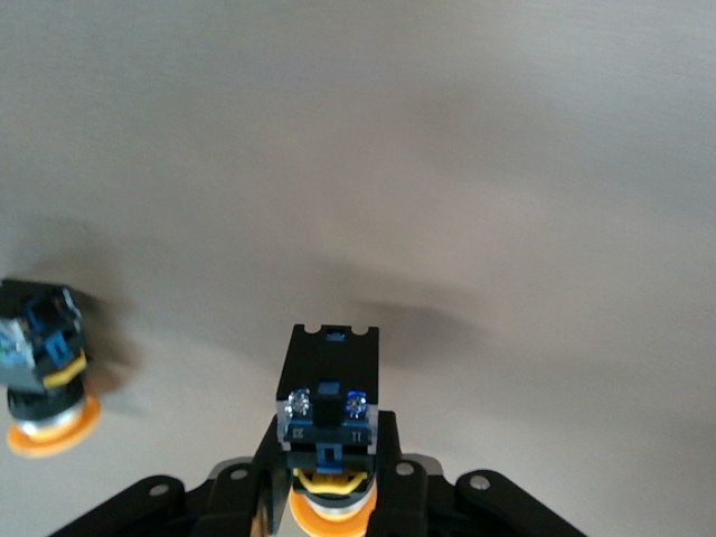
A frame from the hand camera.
> Please report the distance between the lens and the surface at (139, 40).
a. 4.3 centimeters b. 7.6 centimeters c. 2.4 centimeters d. 13.4 centimeters
d.
> How much distance separates the camera from the yellow-capped button seen at (327, 430)?
a. 12.1 centimeters b. 6.7 centimeters c. 3.7 centimeters
a.
> From this vantage point, how far off is the surface at (115, 57)?
a. 13.8 centimeters b. 7.4 centimeters c. 25.7 centimeters
a.
> how far the surface at (17, 312) from the yellow-capped button seen at (327, 430)
a. 3.4 centimeters b. 7.0 centimeters c. 14.4 centimeters
c.
> What's the depth of the surface at (17, 312) in this frame?
a. 8.8 centimeters b. 17.5 centimeters
b.
